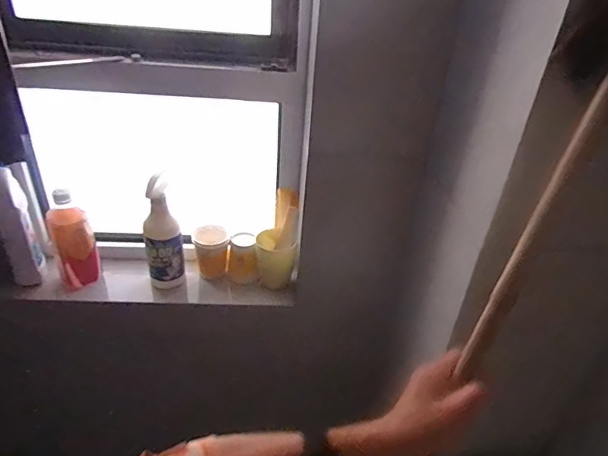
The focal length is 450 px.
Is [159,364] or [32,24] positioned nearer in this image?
[32,24]

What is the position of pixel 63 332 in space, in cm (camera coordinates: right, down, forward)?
(-40.6, 17.6, 76.0)

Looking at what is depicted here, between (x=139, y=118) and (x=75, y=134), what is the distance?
0.107 m

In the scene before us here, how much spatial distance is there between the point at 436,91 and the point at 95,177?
0.567 metres

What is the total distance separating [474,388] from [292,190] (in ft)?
1.545

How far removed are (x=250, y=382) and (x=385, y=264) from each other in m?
0.334

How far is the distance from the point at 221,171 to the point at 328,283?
27.6cm

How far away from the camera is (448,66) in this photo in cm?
61.1

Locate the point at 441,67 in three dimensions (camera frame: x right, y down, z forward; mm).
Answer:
(192, -224, 623)

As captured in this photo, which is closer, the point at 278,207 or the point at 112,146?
the point at 112,146

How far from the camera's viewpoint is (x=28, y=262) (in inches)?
28.58

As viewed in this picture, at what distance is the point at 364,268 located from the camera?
79.5 centimetres

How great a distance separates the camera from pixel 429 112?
0.655m

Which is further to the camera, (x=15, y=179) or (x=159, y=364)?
(x=159, y=364)

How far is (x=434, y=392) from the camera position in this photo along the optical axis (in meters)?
0.391

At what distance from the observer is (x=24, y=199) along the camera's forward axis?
2.326 feet

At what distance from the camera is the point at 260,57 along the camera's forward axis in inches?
26.50

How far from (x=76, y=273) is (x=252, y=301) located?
29.8 centimetres

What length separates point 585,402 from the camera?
1.933 feet

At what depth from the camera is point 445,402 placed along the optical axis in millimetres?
385

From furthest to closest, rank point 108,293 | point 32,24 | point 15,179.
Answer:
point 108,293 > point 15,179 > point 32,24

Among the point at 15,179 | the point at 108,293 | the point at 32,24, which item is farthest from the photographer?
the point at 108,293

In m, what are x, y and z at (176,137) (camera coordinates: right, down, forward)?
(-0.203, -0.144, 0.720)
